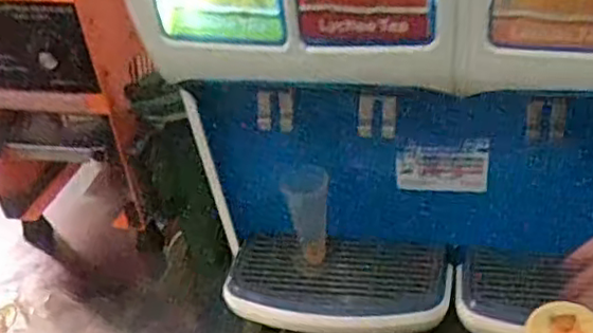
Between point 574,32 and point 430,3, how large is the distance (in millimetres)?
114

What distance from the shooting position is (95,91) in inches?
32.52

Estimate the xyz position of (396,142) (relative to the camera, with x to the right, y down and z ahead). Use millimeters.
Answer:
(106, -26, 723)

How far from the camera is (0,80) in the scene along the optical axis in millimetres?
855

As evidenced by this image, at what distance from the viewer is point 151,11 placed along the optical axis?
60.5 centimetres

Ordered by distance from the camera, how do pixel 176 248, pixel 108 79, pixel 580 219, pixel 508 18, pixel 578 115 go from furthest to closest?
1. pixel 176 248
2. pixel 108 79
3. pixel 580 219
4. pixel 578 115
5. pixel 508 18

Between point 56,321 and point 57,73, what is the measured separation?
12.58 inches

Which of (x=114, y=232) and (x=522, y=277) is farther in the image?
(x=114, y=232)

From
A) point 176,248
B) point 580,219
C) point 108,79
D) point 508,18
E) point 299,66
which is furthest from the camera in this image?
point 176,248

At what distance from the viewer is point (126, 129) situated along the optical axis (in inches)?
33.39

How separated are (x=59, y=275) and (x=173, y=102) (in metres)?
0.297

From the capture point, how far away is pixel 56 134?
0.911 metres

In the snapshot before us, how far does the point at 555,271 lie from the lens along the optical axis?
77.2 cm

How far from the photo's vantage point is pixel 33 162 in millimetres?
935

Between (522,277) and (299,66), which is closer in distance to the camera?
(299,66)

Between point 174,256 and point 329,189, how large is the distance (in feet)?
0.842

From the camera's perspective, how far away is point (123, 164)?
2.893ft

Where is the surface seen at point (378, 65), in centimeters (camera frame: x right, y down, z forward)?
(6.9, -8.5, 58.2)

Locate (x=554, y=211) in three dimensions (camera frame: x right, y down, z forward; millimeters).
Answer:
(289, 50, 747)

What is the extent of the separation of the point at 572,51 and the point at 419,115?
0.617 ft

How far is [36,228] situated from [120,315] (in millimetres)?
188

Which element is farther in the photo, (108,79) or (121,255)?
(121,255)

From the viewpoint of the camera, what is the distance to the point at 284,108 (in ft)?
2.341
